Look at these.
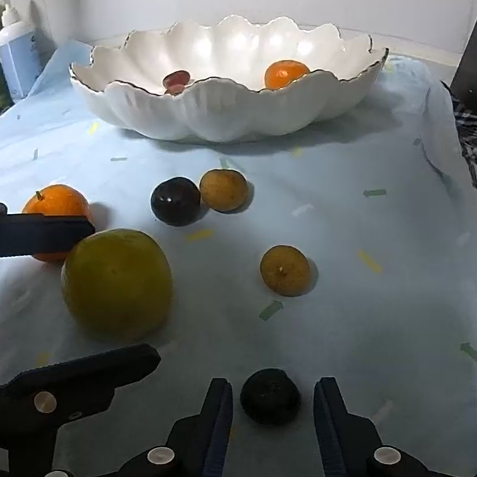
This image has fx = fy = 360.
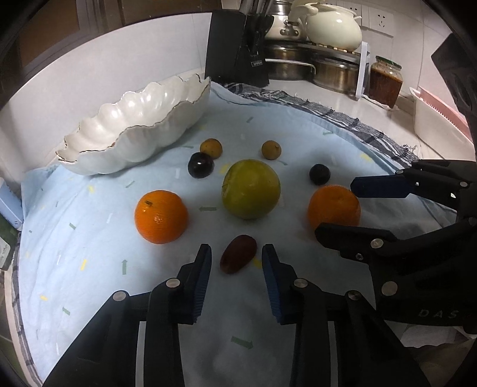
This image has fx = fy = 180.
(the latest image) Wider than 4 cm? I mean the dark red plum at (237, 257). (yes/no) no
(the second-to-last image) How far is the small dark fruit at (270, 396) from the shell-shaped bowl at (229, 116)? My estimate is 17 cm.
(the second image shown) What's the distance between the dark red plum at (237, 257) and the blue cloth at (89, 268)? Close to 15 cm.
